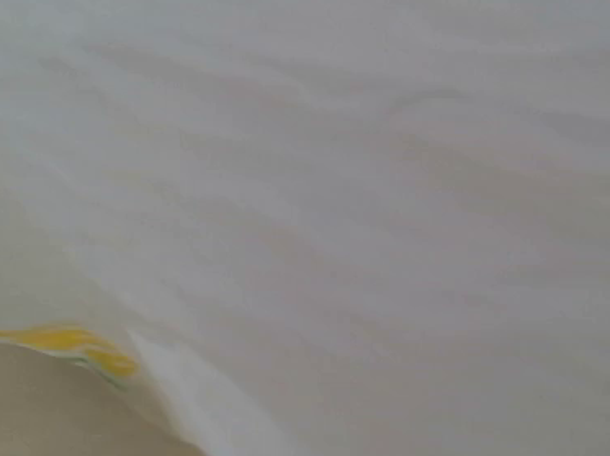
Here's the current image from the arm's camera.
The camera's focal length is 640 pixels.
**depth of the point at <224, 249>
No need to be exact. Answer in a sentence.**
It's about 245 mm away.

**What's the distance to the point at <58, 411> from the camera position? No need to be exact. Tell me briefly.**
Estimated at 245 mm.

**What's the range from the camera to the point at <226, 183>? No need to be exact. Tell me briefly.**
Somewhere near 255 mm.

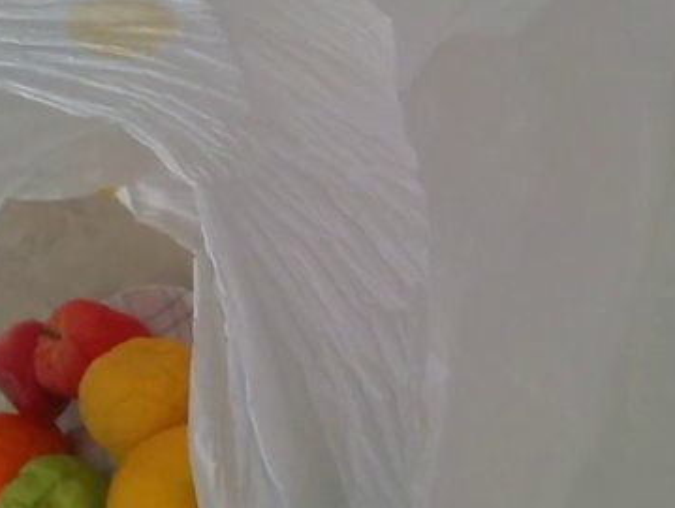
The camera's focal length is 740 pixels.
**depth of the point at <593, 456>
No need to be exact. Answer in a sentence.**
It's about 288 mm away.

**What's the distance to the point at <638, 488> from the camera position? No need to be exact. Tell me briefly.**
Estimated at 275 mm.

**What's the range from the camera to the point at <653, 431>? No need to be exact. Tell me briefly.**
Somewhere near 277 mm.

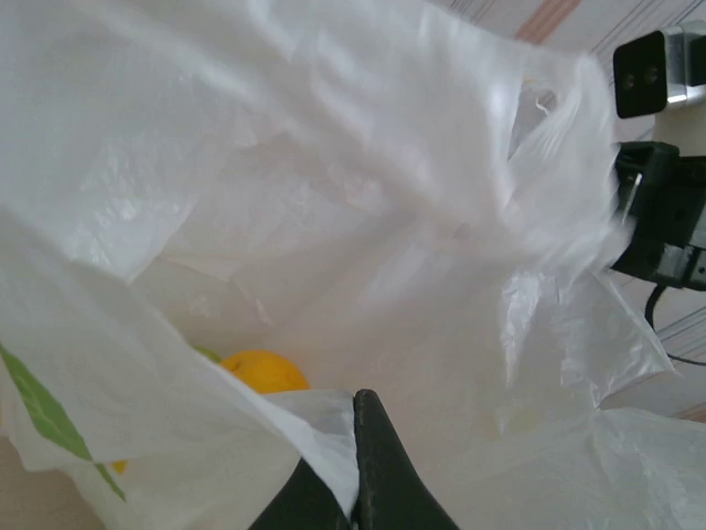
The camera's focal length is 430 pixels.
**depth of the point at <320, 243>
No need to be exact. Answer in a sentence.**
It's about 225 mm away.

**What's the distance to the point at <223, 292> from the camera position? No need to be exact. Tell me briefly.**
Estimated at 229 mm.

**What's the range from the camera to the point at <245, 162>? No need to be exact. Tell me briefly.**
Somewhere near 219 mm.

